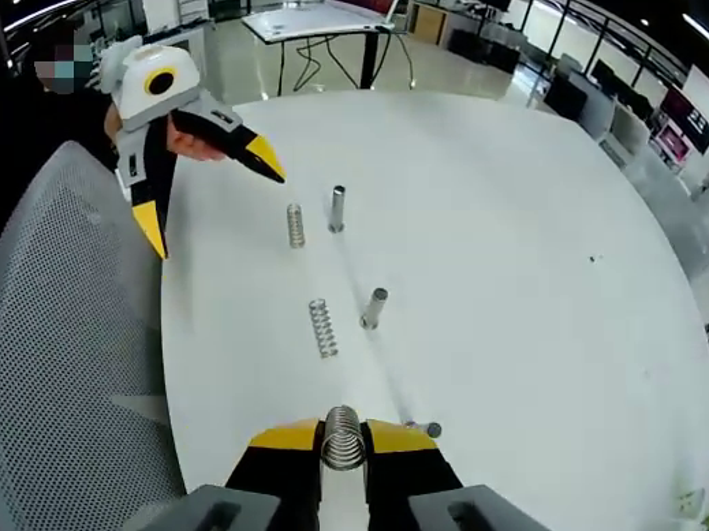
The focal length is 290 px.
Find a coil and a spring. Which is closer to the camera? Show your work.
Coil: at (294, 210), depth ≈ 31.8 cm
Spring: at (321, 320), depth ≈ 26.8 cm
Compare the depths: 26.8 < 31.8
Closer: spring
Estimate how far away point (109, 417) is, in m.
0.188
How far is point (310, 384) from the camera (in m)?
0.239
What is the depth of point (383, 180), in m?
0.370
